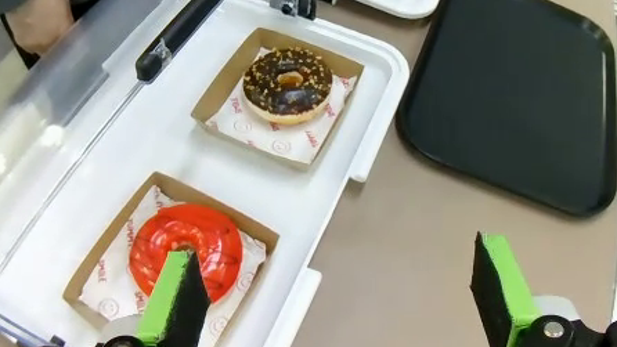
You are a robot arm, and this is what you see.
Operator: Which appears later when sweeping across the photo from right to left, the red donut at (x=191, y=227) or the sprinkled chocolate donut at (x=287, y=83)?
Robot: the red donut
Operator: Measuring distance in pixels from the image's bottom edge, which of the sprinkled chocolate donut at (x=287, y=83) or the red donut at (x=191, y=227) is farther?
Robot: the sprinkled chocolate donut
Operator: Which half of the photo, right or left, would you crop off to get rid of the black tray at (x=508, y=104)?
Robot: right
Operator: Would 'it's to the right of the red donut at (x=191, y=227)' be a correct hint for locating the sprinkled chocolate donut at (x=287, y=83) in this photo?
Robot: yes
